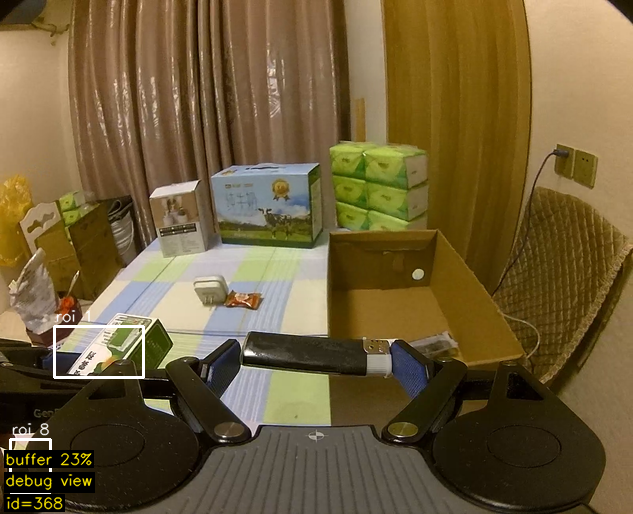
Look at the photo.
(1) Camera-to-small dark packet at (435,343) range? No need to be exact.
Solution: 42 centimeters
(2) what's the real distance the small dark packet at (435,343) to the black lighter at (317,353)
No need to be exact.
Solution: 34 centimeters
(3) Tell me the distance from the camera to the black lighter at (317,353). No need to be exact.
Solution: 14 centimeters
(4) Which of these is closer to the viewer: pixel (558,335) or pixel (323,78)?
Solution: Pixel (558,335)
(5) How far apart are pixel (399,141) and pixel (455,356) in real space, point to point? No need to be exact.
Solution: 59 centimeters
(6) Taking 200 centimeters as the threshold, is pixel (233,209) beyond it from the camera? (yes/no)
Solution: No
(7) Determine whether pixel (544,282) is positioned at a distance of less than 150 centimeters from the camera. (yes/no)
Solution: Yes
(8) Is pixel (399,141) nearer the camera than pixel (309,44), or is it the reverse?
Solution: Pixel (399,141)
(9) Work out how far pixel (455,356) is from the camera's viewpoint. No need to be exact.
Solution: 42 centimeters
